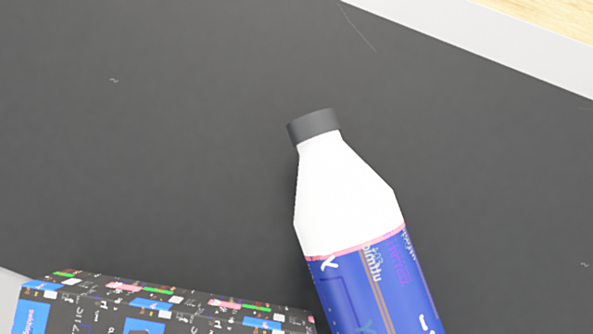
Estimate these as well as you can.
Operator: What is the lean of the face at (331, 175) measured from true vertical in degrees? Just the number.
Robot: 64
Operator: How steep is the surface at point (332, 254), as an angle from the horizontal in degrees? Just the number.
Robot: 33
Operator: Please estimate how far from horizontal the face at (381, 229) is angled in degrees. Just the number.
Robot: 23
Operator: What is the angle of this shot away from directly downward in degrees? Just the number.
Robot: 4
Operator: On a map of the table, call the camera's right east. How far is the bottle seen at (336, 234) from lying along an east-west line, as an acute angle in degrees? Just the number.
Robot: 70
